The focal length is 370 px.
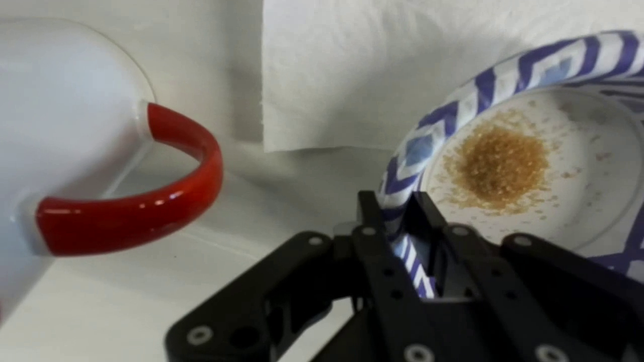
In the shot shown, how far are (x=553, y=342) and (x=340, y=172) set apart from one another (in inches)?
5.12

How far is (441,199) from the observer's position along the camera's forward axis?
179 mm

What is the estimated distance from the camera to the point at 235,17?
0.154 m

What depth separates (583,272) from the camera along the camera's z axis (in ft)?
0.346

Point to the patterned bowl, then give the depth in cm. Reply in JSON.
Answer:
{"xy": [468, 106], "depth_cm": 12.2}

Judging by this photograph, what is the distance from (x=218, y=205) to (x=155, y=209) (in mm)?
104

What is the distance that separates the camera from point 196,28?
158 mm

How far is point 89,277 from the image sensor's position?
25.1 cm

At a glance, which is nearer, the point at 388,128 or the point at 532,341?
the point at 532,341

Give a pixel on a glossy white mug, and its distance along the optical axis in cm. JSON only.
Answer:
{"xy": [60, 111], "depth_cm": 11.9}

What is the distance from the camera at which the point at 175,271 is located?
0.241 metres

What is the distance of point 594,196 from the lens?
16.9 centimetres

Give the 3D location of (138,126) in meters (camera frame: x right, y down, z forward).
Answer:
(-0.078, -0.023, 0.155)

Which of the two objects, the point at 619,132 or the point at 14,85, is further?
the point at 619,132

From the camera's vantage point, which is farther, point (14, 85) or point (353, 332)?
point (14, 85)

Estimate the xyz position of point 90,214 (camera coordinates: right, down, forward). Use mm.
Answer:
(-62, 9, 98)

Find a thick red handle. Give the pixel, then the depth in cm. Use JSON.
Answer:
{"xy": [166, 213], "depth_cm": 10.9}

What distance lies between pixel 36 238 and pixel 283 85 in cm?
10.3

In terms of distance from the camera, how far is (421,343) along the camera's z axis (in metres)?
0.072

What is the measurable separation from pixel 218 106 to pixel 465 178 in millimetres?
122
